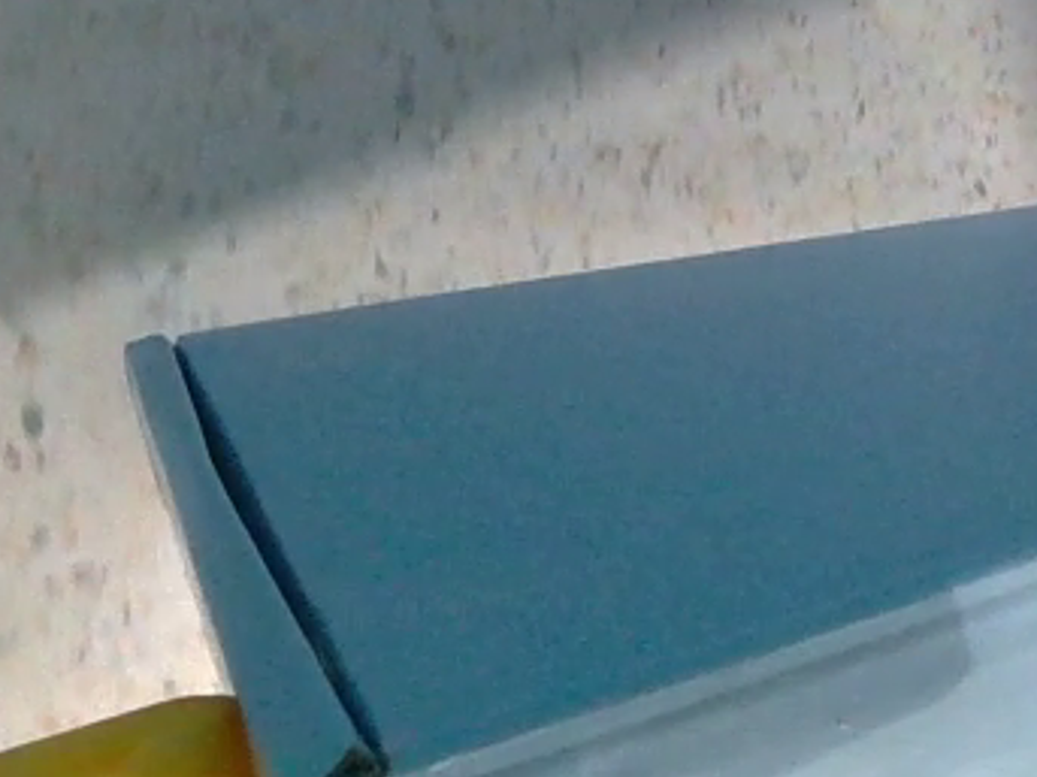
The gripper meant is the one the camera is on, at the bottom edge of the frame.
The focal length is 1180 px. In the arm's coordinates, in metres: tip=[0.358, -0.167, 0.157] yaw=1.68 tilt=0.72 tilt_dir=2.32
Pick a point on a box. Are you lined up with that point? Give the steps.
Box: at (699, 615)
Spot straight below the gripper: (699, 772)
Gap right in the picture: about -0.001 m
Gap up in the picture: about 0.013 m
Picture right, in the arm's axes = (cos(yaw), sin(yaw)) = (cos(1.68), sin(1.68)) = (-0.109, 0.994)
Picture up, in the arm's axes = (-sin(yaw), cos(yaw)) = (-0.994, -0.109)
Move = gap right * picture right + gap up * picture up = -0.001 * (-0.109, 0.994) + 0.013 * (-0.994, -0.109) = (-0.013, -0.002) m
New position = tip + move = (0.358, -0.167) + (-0.013, -0.002) = (0.345, -0.169) m
Distance to move = sqrt((-0.013)^2 + (-0.002)^2) = 0.013 m
Lined up (within 0.02 m)? 0.013 < 0.02, so yes
